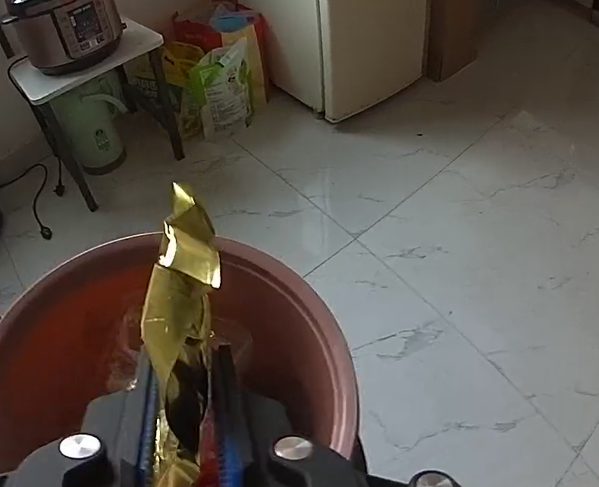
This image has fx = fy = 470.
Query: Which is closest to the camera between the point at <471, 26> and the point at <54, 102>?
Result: the point at <54, 102>
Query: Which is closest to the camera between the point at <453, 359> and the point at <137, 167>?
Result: the point at <453, 359>
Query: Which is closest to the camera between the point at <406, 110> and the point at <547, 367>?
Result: the point at <547, 367>
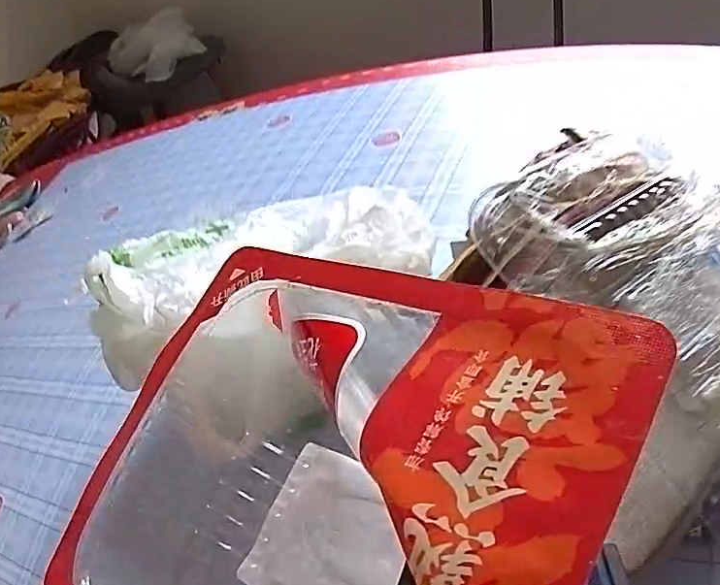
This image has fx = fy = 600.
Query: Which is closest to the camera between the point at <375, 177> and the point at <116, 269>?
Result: the point at <116, 269>
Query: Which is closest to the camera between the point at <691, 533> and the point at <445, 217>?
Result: the point at <691, 533>
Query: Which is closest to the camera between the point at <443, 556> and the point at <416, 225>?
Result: the point at <443, 556>
